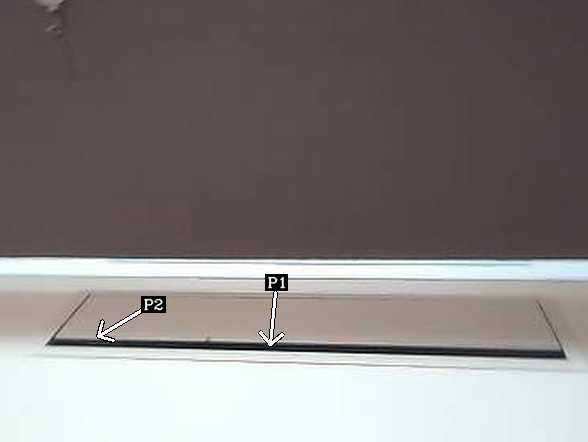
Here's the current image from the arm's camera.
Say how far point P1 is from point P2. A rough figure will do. Approx. 5 in.
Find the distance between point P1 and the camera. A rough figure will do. Approx. 21 in.
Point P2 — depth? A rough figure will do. Approx. 21 in.
